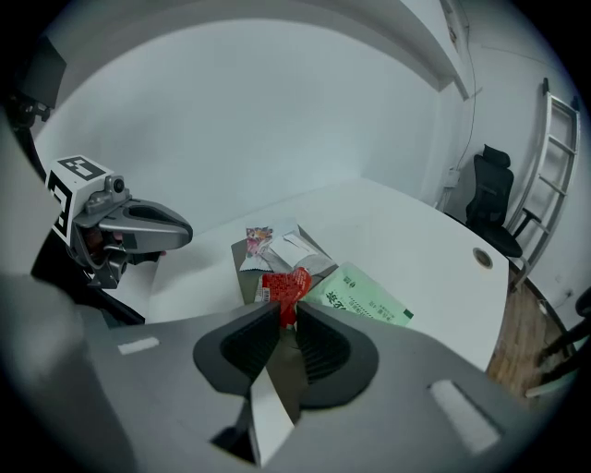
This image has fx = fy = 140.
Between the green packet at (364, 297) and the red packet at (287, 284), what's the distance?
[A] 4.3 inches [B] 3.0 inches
[B]
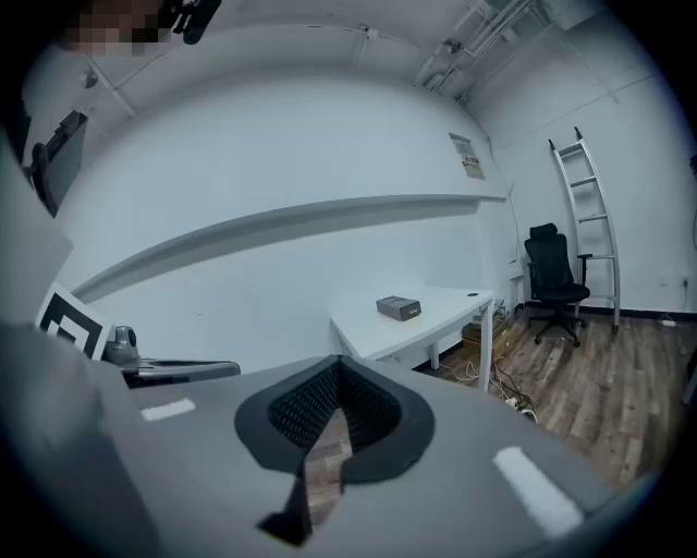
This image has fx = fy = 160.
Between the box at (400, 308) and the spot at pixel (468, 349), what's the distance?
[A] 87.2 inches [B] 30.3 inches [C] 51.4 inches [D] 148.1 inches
[C]
